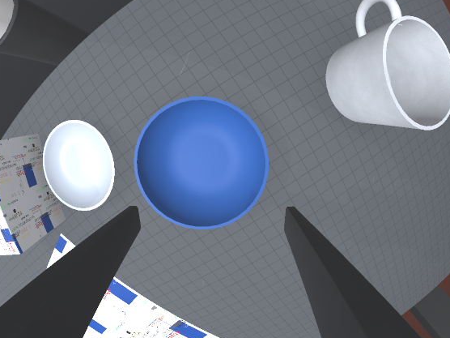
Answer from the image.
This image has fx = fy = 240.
Operator: In order to align with the surface at x=248, y=282, should the arm translate left or right?
Robot: right
Operator: Sideways, where's the bowl located at x=201, y=162 compared to the fingertips in inches? Positive means right.
Robot: -0.7
Operator: Alignment to the sheet of paper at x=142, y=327, two components please: lateral and vertical. (in inches) Positive means right and up.
Robot: (-4.8, -9.9)
Operator: What is the current distance between the fingertips and the bowl located at x=78, y=165 in inches?
Robot: 7.6
Operator: Before approaching the mug, how far must I move horizontally and vertically to be lined up in inches? Use signs: + is right and up.
Robot: (7.7, 4.5)
